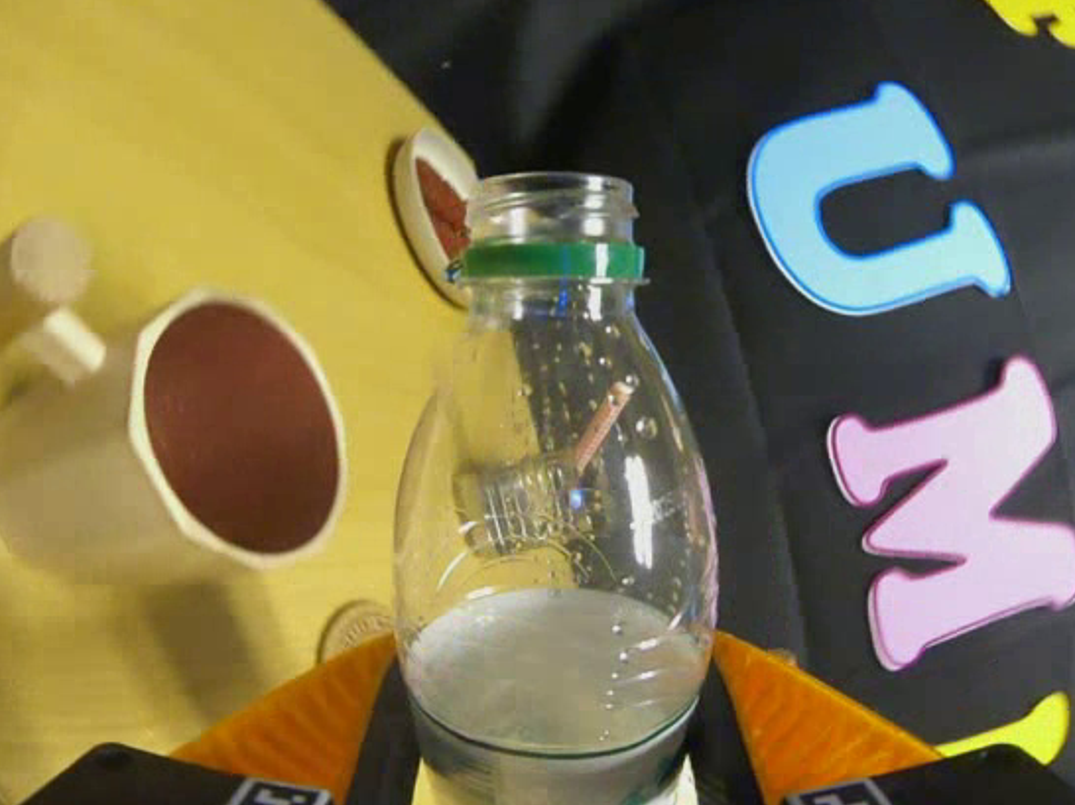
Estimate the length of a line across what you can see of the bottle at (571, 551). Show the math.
Actual size ≈ 5.3 cm
Opposite edges: (396, 551), (713, 551)
Size in the image = 713 - 396 = 317 px
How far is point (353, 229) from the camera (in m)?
0.466
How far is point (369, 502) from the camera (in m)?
0.348
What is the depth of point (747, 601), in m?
0.649
